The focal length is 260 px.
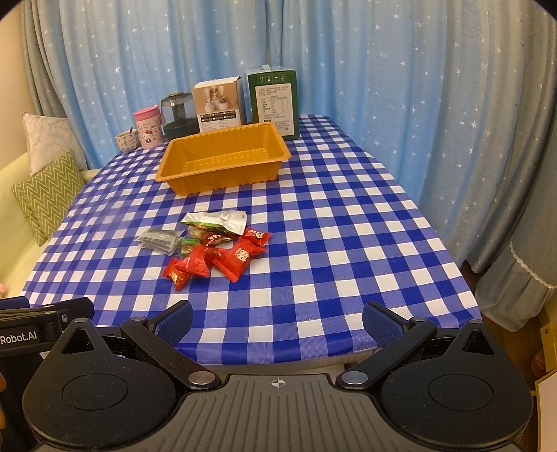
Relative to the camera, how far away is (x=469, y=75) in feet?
2.053

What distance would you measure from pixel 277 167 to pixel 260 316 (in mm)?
314

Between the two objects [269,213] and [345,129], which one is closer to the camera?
[269,213]

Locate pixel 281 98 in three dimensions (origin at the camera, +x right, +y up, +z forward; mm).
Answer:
(7, 376, 615)

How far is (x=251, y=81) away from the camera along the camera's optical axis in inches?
22.64

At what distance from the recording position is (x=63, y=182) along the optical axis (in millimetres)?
994

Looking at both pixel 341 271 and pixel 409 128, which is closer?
pixel 341 271

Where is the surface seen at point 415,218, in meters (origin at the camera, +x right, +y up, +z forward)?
(0.241, 0.038, 0.412)

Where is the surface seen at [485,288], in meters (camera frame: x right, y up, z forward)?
(1.052, -0.241, 0.997)

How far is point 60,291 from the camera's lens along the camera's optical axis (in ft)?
1.102

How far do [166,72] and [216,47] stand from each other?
241 mm

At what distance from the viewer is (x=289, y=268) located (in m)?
0.357

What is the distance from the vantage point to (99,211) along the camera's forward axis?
1.669 ft

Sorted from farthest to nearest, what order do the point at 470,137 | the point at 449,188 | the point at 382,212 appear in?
the point at 449,188 > the point at 470,137 > the point at 382,212

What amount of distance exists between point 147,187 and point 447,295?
643mm

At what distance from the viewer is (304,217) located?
439 millimetres

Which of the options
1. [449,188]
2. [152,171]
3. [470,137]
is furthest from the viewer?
[449,188]

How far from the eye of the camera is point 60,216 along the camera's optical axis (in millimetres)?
1001

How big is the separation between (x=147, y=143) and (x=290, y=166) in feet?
1.771

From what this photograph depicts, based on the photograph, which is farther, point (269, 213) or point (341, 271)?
point (269, 213)

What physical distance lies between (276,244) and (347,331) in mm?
176

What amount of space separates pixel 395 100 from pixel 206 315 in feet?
3.183

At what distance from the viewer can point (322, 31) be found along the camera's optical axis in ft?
2.304
